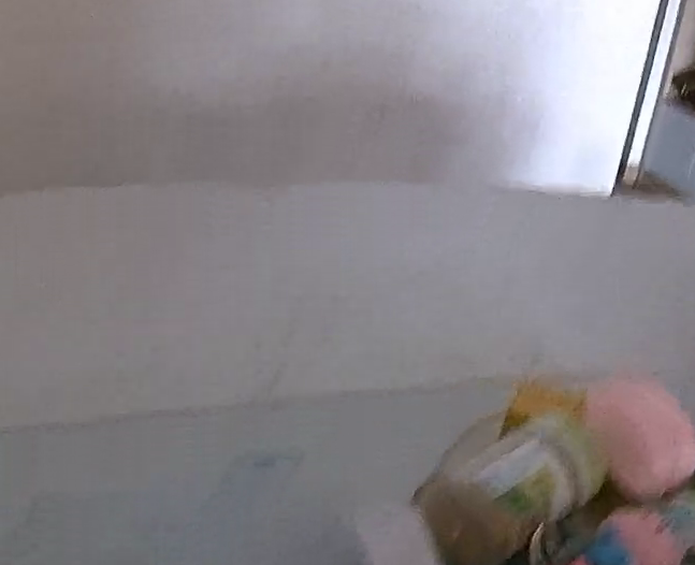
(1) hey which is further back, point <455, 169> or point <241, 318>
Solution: Point <455, 169>.
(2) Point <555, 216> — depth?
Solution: 63.4 centimetres.
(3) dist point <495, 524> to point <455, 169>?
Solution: 111.0 centimetres.
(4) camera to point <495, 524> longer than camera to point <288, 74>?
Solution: Nope.
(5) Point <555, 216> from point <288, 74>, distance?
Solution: 70.7 centimetres.
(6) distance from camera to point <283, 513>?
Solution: 31.9 centimetres.
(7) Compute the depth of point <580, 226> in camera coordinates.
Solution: 62.3 centimetres.
